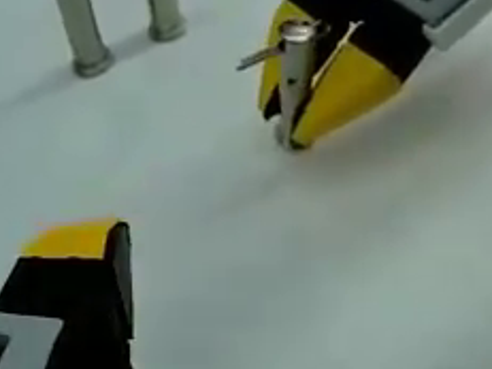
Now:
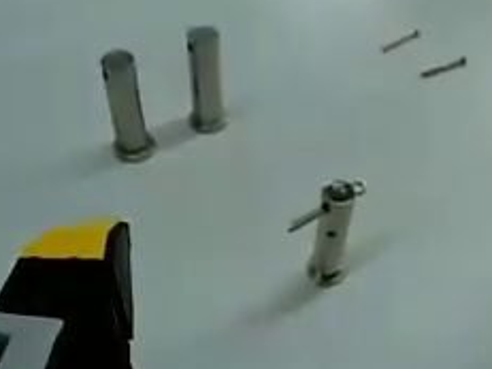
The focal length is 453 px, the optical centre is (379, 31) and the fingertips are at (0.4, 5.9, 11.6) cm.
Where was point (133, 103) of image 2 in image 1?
[87, 16]
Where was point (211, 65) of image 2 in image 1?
out of view
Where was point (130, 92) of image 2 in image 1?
[83, 5]
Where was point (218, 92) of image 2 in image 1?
out of view
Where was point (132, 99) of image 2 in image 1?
[85, 12]
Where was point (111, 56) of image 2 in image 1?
out of view
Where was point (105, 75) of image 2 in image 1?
out of view
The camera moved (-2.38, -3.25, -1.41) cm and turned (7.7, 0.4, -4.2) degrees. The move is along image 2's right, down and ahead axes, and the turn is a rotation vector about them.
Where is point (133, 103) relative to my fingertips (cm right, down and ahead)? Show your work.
In image 1: (87, 16)
Lens distortion: too large to triangulate
Estimated depth ~ 21.6 cm
Right of the camera ~ -13.3 cm
Down from the camera ~ 3.9 cm
From the fingertips = (right, down, depth) - fingertips = (-13.3, 3.9, 21.6) - (0.4, 5.9, 11.6) = (-13.7, -2.0, 10.0) cm
Between the fingers? no
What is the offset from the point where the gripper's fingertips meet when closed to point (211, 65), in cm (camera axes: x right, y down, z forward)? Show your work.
In image 1: out of view, so can't triangulate
Estimated depth ~ 24.6 cm
Right of the camera ~ -9.6 cm
Down from the camera ~ 1.9 cm
From the fingertips = (right, down, depth) - fingertips = (-9.6, 1.9, 24.6) - (0.4, 5.9, 11.6) = (-10.0, -4.0, 13.0) cm
Between the fingers? no
